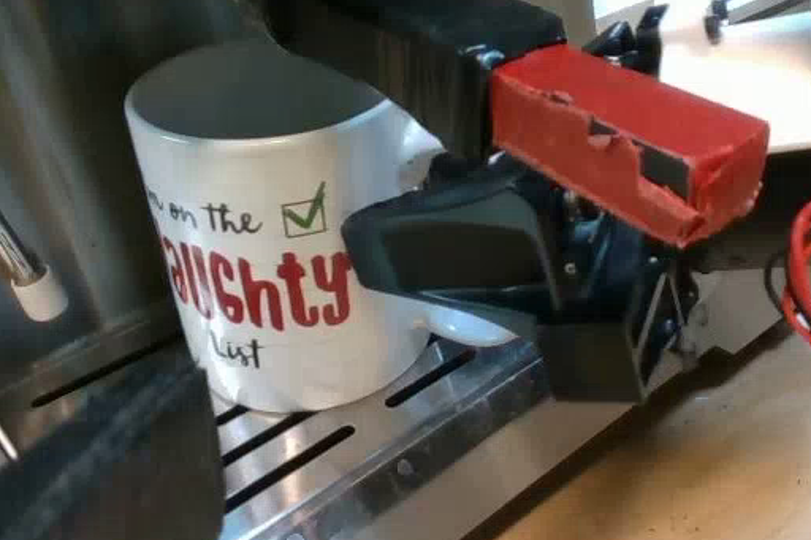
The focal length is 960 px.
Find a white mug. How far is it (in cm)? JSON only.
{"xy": [260, 144], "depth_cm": 26.1}
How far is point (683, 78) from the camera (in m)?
0.236
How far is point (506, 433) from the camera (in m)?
0.308
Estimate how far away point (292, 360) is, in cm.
29.8
